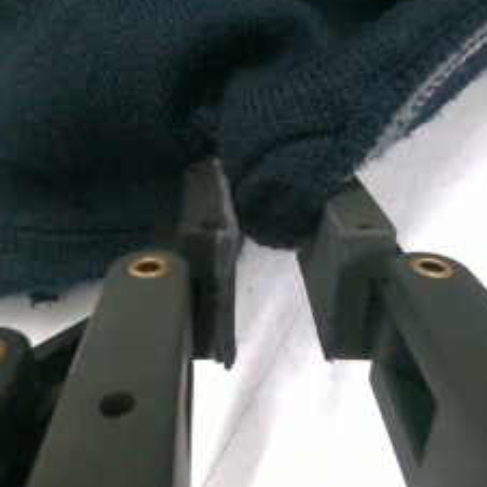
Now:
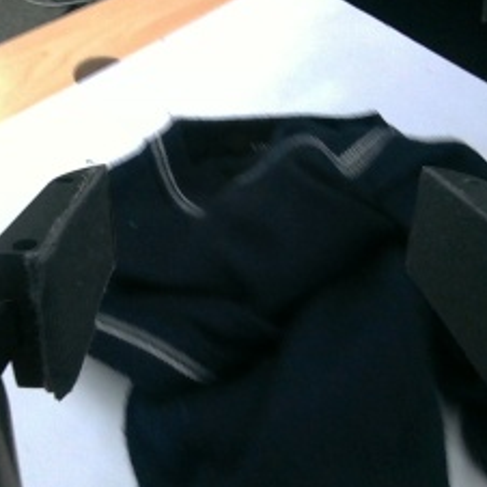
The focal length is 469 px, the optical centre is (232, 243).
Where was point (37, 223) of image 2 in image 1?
on the gripper
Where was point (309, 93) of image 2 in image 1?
out of view
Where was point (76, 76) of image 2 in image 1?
out of view
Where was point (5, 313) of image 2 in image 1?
on the gripper
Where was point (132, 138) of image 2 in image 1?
out of view
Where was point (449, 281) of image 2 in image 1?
on the gripper
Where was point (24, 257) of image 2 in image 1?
on the gripper
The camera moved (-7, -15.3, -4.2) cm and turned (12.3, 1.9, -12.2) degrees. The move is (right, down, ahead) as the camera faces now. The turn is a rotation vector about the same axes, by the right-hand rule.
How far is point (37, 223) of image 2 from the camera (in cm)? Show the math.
Same point in image 1: it moves with the camera, so can't triangulate
Estimated depth ~ 8.7 cm
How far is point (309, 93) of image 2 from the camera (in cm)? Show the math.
Same point in image 1: out of view, so can't triangulate
Estimated depth ~ 39.5 cm
